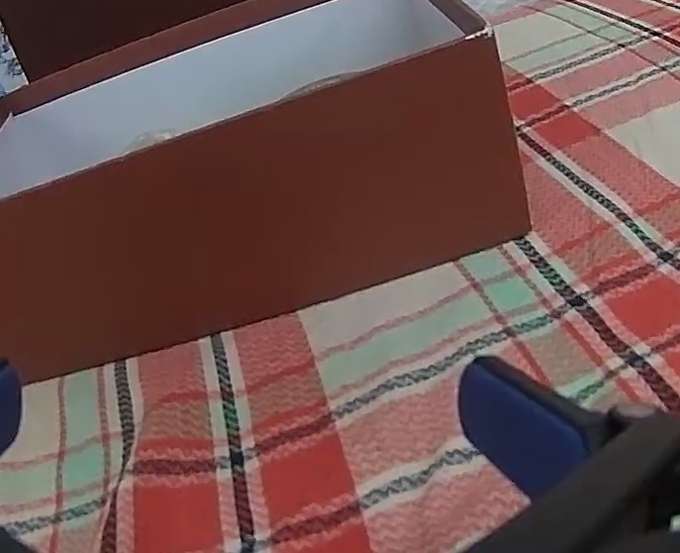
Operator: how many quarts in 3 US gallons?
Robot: 12 quarts
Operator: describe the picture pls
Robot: A wrist or gripper camera looks at an open reddish-brown box with a white interior sitting on a plaid cloth, with blue gripper tips at the lower edges.
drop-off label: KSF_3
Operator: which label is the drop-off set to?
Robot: KSF_3
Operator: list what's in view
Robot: An open box with something partly hidden inside, a cloth under it, and the blue-tipped jaws of a gripper.
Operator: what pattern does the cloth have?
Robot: It's a plaid of red, white, pale green and dark lines.
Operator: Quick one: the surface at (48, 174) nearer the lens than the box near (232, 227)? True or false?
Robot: false
